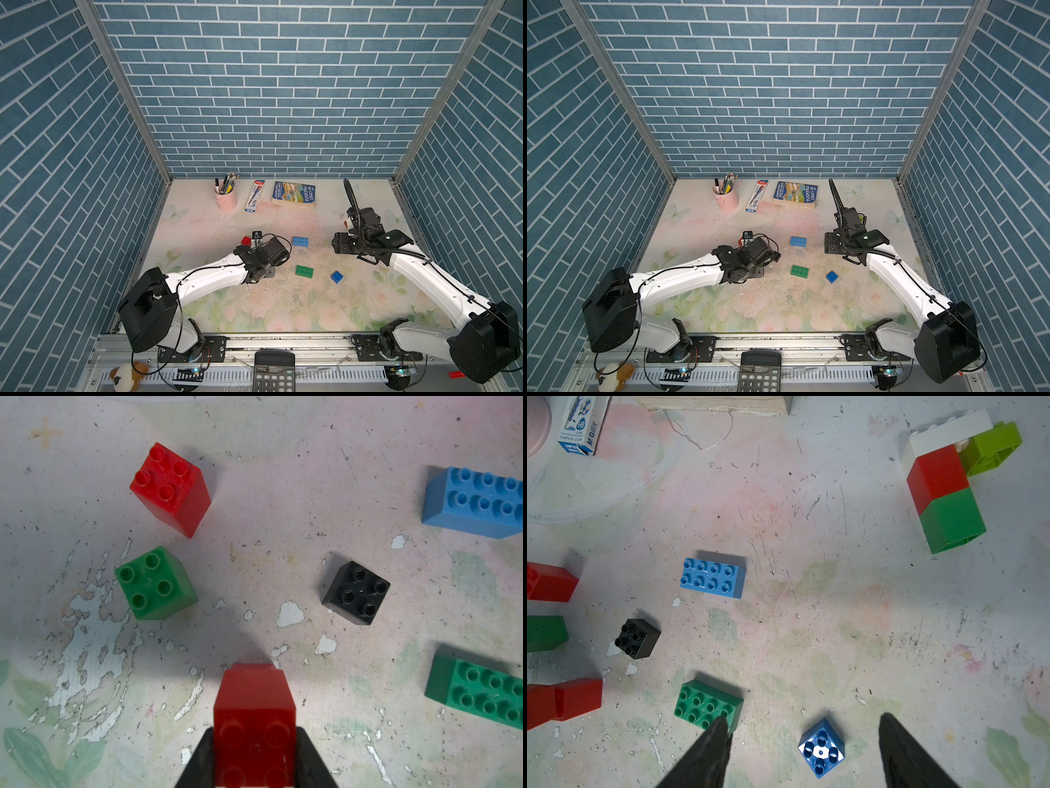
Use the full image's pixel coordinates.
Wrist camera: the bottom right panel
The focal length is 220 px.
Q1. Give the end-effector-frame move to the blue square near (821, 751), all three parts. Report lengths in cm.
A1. right: 1.9 cm, down: 12.0 cm, forward: 6.1 cm

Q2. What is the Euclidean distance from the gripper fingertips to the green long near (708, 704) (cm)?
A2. 16.6 cm

